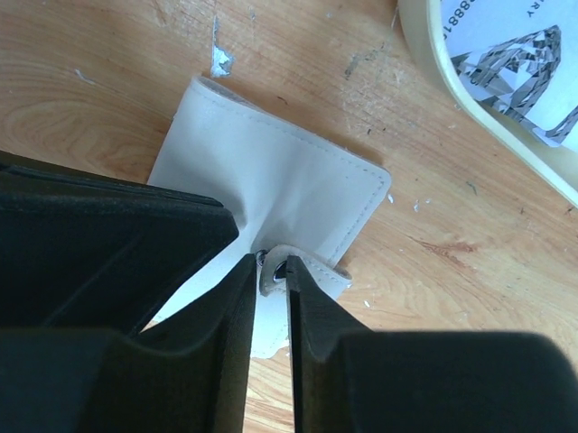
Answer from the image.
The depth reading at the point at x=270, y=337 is 180 millimetres.
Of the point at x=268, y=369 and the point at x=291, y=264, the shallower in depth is the point at x=291, y=264.
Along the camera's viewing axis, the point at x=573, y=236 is 156 millimetres out.
